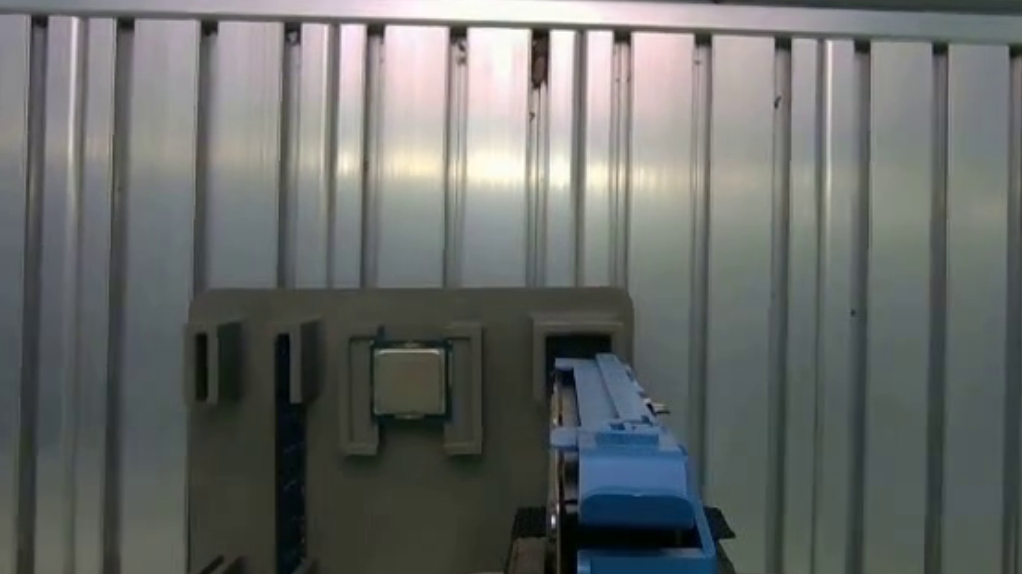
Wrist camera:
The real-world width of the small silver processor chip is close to 1.3 inches.
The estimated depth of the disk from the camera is 5.2 inches.
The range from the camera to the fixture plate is 13.4 inches.
